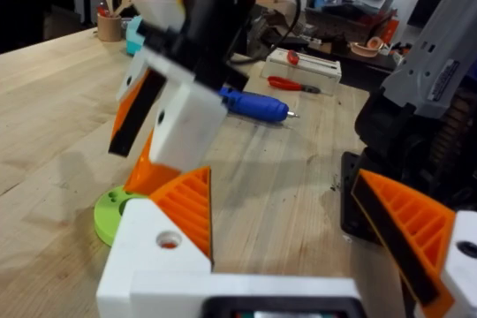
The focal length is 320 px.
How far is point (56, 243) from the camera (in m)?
0.324
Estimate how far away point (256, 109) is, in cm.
58.9
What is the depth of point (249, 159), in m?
0.498
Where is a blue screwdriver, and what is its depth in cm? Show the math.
Position in the image: (255, 105)
Edge pixels: (250, 116), (256, 94)
Span in pixels = √((256 − 250)² + (116 − 94)²) = 23 px
Physical span ≈ 4.2 cm
Distance = focal length × physical span ÷ span in pixels = 320 × 4.2 ÷ 23 = 58.4 cm
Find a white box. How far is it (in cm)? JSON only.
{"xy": [304, 69], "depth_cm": 81.9}
